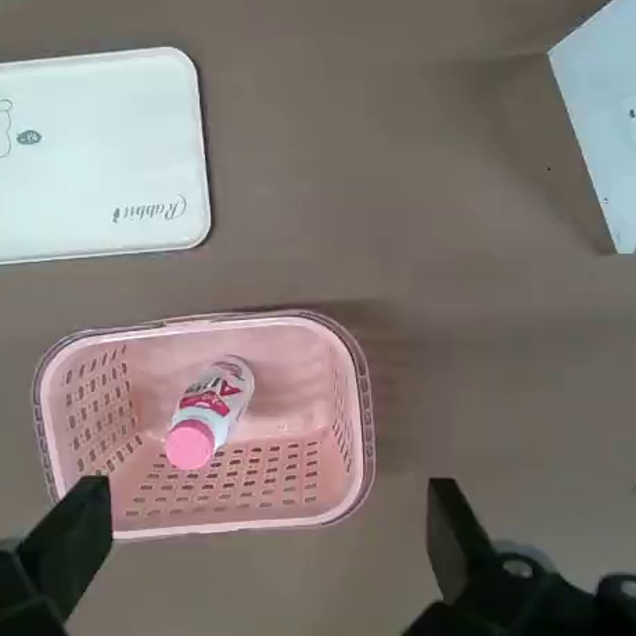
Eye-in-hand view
Which way should the wrist camera pan, right or left, to push the cap @ 190,445 out of the image soonest?

Right.

Is a small cleared corner of the counter enough for the cap @ 190,445 if it's enough for the pink basket @ 294,466?

Yes.

